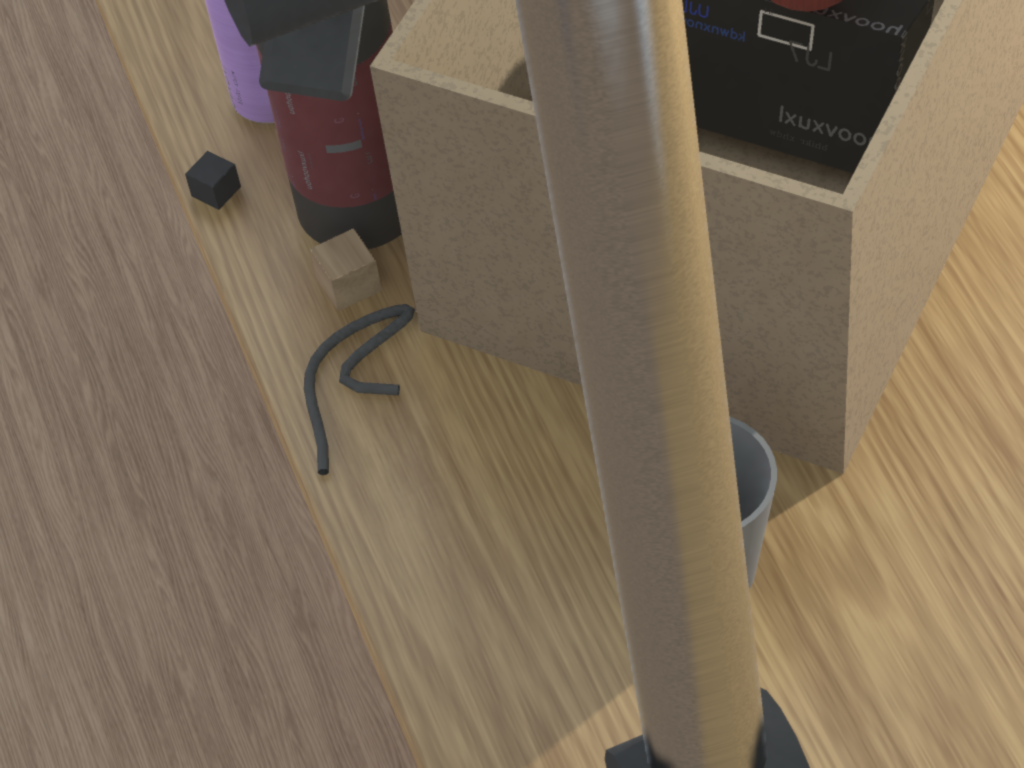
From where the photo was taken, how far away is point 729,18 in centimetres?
142.9

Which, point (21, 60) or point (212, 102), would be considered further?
point (21, 60)

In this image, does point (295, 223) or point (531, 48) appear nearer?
point (531, 48)

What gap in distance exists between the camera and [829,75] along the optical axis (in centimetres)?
142.1

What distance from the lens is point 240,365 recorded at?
2.343 metres

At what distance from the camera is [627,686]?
128.4 centimetres

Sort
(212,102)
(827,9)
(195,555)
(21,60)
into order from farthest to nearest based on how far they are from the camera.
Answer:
(21,60) > (195,555) > (212,102) > (827,9)

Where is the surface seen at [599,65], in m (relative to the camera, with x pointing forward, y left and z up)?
(0.723, -0.025, 0.093)

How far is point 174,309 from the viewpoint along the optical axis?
239.1 cm

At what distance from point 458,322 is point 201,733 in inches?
31.97

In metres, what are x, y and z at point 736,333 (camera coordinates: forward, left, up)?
(1.293, -0.117, 0.026)

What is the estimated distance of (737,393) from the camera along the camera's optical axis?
4.383 ft

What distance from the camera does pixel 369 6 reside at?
1.335 metres

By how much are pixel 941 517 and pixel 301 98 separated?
417 millimetres

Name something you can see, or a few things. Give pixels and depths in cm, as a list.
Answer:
- cube (346, 269): 142.9 cm

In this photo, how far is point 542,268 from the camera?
1328 millimetres

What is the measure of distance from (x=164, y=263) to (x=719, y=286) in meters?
1.243

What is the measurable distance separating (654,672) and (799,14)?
1.885 ft
